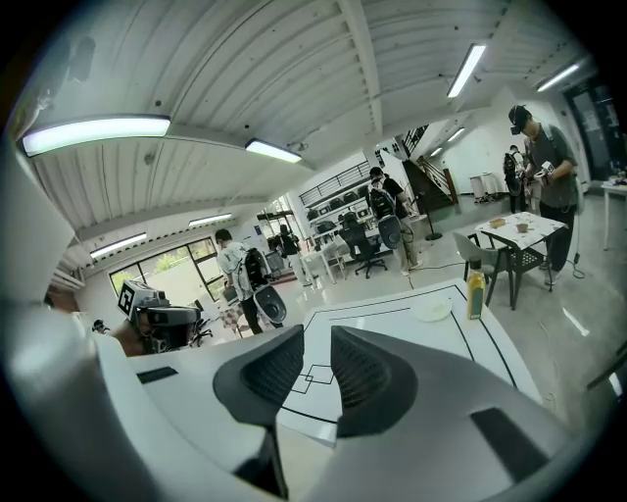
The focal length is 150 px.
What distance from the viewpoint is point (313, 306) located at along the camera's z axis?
2.615 metres

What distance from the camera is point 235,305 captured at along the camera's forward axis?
1878 mm

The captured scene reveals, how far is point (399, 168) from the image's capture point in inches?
186.93

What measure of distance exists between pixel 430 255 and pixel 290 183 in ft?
13.056

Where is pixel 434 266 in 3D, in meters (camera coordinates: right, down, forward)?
(1.957, 0.209, 2.066)

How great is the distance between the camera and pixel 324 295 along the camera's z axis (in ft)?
9.254

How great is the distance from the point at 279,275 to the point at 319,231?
8.023 feet

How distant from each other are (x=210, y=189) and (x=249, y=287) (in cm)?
258.1

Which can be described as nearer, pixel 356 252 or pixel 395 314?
pixel 395 314

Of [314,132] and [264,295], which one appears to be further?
[314,132]

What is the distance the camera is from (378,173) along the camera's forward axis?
2166mm

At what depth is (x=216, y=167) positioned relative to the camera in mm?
2090

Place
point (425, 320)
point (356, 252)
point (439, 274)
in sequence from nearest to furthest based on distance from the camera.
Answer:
point (425, 320) → point (439, 274) → point (356, 252)

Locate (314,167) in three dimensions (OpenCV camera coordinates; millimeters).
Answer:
(-18, -2384, 3768)

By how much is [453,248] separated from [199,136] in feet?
13.746

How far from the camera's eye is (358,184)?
127.92 inches

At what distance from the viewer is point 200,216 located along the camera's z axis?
134.72 inches

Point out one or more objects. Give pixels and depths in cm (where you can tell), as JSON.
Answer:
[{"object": "plate", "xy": [431, 310], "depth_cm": 44.9}, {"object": "bottle", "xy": [475, 289]}]
